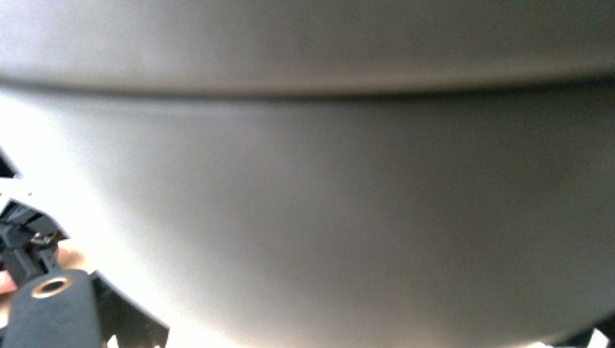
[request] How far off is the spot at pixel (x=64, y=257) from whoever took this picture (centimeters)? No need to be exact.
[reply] 34cm.
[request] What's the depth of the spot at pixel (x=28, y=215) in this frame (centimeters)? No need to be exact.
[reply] 32cm.
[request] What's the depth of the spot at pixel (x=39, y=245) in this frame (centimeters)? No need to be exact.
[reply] 33cm.
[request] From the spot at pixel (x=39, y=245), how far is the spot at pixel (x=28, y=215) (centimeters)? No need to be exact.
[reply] 3cm.
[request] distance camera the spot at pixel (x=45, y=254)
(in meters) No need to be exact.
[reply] 0.33m.
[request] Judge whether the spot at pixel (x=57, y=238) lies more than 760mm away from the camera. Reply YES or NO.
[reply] NO.
